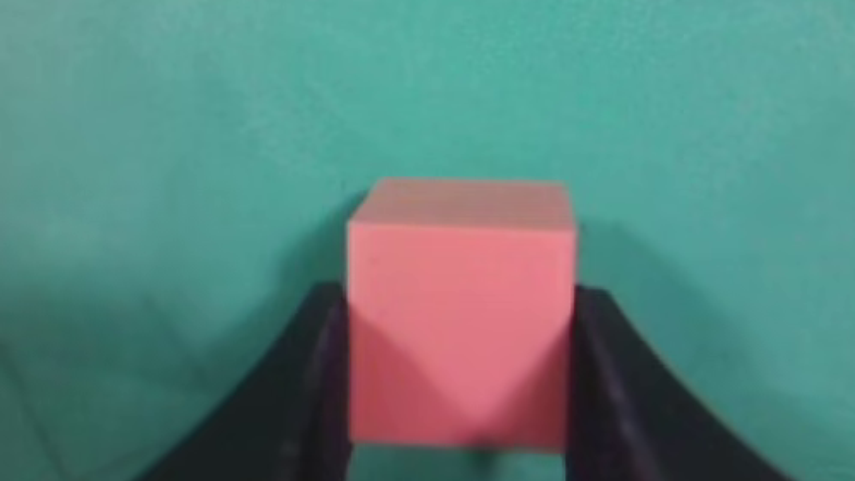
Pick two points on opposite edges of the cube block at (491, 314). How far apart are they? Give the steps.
Actual size ≈ 2.9 cm
Edges: (349, 307), (570, 318)
Size in pixels = √((570 − 349)² + (318 − 307)²) = 221 px
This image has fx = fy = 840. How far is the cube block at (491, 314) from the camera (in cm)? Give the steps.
Depth = focal length × actual size ÷ size in pixels = 840 × 2.9 ÷ 221 = 11.0 cm
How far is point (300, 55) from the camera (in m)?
0.153
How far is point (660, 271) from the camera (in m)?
0.156
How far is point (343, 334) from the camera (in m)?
0.099
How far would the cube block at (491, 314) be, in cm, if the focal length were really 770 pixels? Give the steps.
Depth = focal length × actual size ÷ size in pixels = 770 × 2.9 ÷ 221 = 10.1 cm
